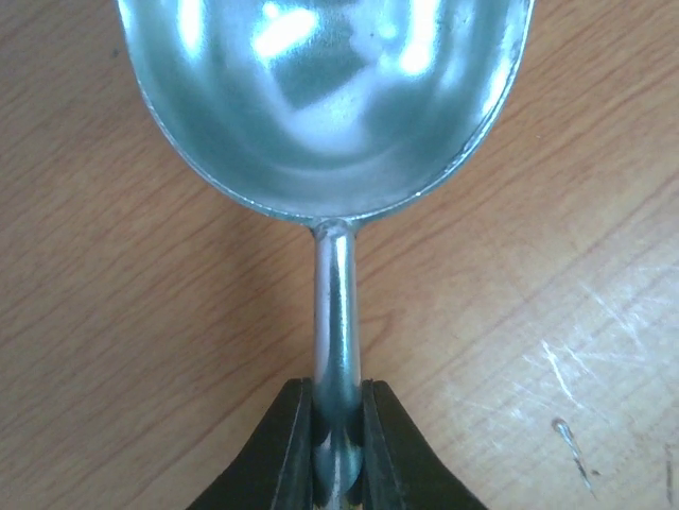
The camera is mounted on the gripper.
**Question:** please estimate depth for pixel (x=454, y=89)
A) 0.7 inches
B) 2.9 inches
C) 1.5 inches
D) 5.6 inches
**Answer:** B) 2.9 inches

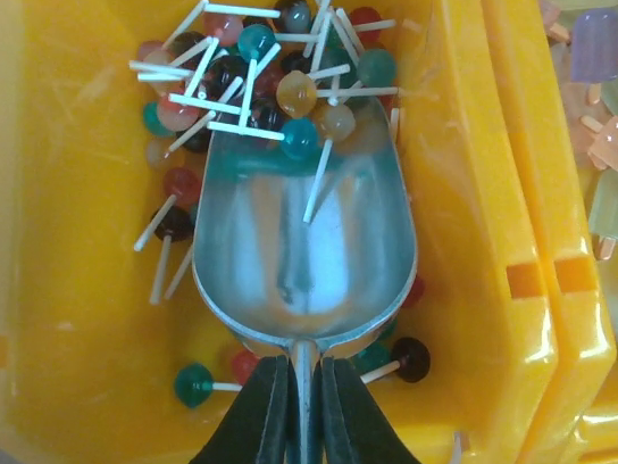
**Question:** please estimate depth for pixel (x=469, y=113)
A) 3.8 inches
B) 2.3 inches
**Answer:** A) 3.8 inches

